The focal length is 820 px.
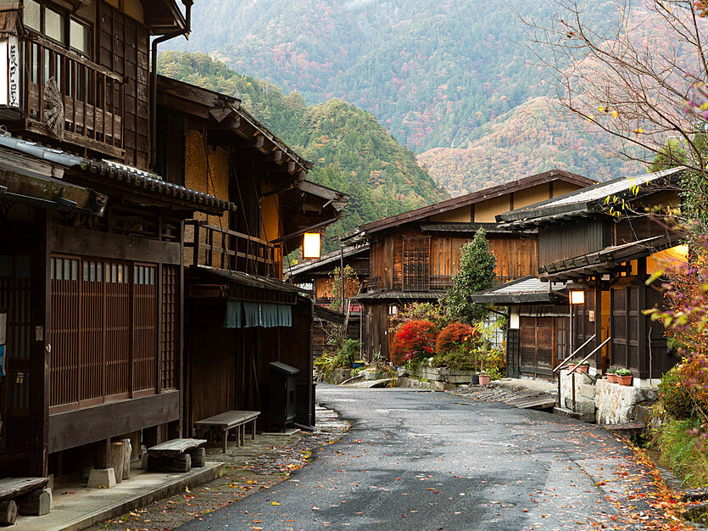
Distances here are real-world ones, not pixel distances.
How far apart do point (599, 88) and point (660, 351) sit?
13.6m

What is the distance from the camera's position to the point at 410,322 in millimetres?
40946

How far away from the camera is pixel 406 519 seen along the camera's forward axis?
424 inches

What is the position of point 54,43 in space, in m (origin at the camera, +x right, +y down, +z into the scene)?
(-4.49, -3.33, 12.46)

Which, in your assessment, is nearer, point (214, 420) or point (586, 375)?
point (214, 420)

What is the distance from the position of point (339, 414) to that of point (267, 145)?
10.8m

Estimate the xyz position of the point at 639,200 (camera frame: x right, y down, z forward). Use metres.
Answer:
(9.26, -2.10, 26.57)

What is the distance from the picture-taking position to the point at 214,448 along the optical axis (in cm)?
1716

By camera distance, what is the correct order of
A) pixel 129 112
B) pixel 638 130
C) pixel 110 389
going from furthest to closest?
pixel 129 112 → pixel 110 389 → pixel 638 130

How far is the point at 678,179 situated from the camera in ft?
72.9

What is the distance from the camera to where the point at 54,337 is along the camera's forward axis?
1080 cm

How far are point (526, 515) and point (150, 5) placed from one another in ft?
37.0

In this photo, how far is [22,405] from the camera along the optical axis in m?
10.3

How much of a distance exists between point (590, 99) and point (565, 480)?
7580 millimetres

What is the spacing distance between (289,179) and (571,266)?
29.4 ft

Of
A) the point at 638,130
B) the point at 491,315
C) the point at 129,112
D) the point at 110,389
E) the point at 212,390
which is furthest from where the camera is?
the point at 491,315

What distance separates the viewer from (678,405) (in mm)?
16279

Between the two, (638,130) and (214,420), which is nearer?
(638,130)

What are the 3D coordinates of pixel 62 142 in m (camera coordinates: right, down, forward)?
(-4.31, -1.82, 12.28)

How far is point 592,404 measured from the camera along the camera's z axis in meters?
23.9

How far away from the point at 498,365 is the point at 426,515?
89.1 feet

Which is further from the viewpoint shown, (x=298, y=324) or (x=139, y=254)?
(x=298, y=324)

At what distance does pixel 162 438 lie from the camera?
46.2 ft
